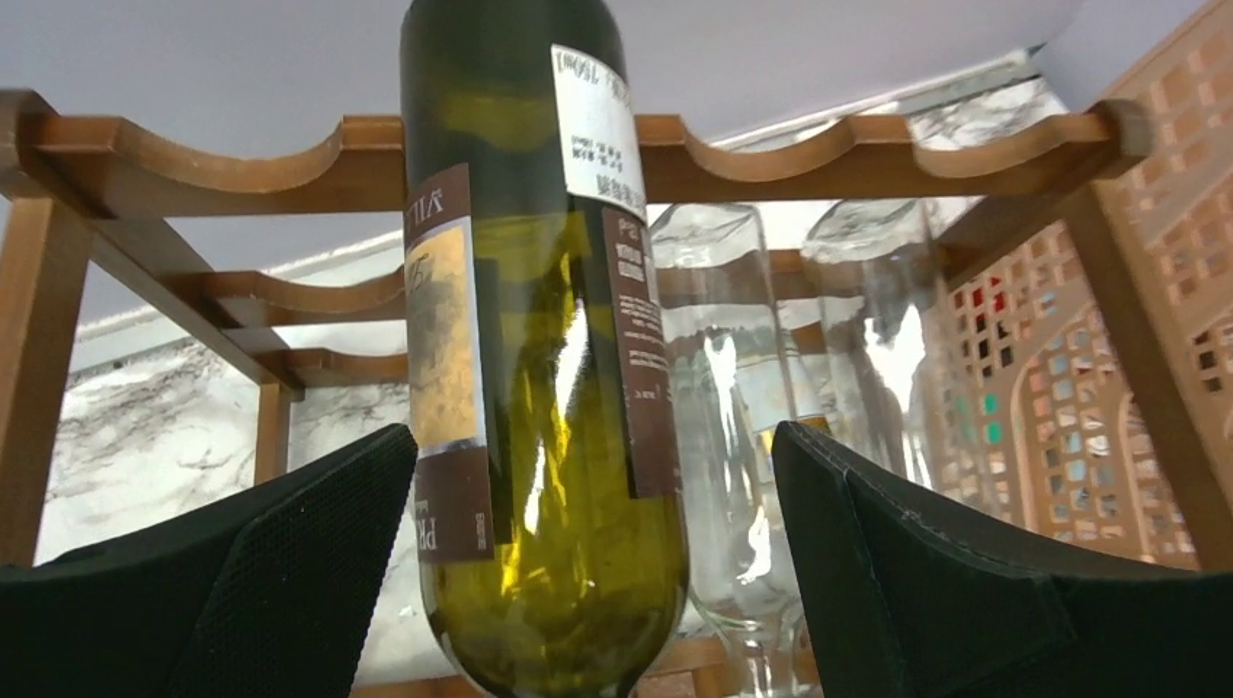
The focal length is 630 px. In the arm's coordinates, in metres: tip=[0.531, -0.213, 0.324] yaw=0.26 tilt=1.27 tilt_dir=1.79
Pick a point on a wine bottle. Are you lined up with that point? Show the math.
Wine bottle: pixel (550, 522)
Going straight down, the gripper lands at: (589, 442)
Offset right in the image ≈ -0.009 m
Offset up in the image ≈ -0.018 m
Image right, in the arm's axes = (cos(yaw), sin(yaw)) = (cos(0.26), sin(0.26)) = (0.966, 0.257)
Image up, in the arm's axes = (-sin(yaw), cos(yaw)) = (-0.257, 0.966)
Move = offset right × image right + offset up × image up = -0.009 × (0.966, 0.257) + (-0.018) × (-0.257, 0.966) = (-0.004, -0.020) m
New position = tip + move = (0.531, -0.213) + (-0.004, -0.020) = (0.527, -0.233) m
Distance to move = √((-0.004)² + (-0.020)²) = 0.02040 m
Lined up (within 0.02 m)? 0.02040 ≥ 0.02, so no
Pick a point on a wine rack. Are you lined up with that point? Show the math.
Wine rack: pixel (96, 178)
Going straight down, the gripper lands at: (589, 442)
Offset right in the image ≈ -0.162 m
Offset up in the image ≈ 0.096 m
Image right, in the arm's axes = (cos(yaw), sin(yaw)) = (cos(0.26), sin(0.26)) = (0.966, 0.257)
Image up, in the arm's axes = (-sin(yaw), cos(yaw)) = (-0.257, 0.966)
Move = offset right × image right + offset up × image up = -0.162 × (0.966, 0.257) + 0.096 × (-0.257, 0.966) = (-0.181, 0.051) m
New position = tip + move = (0.531, -0.213) + (-0.181, 0.051) = (0.350, -0.162) m
Distance to move = √((-0.181)² + 0.051²) = 0.188 m
Lined up (within 0.02 m)? 0.188 ≥ 0.02, so no
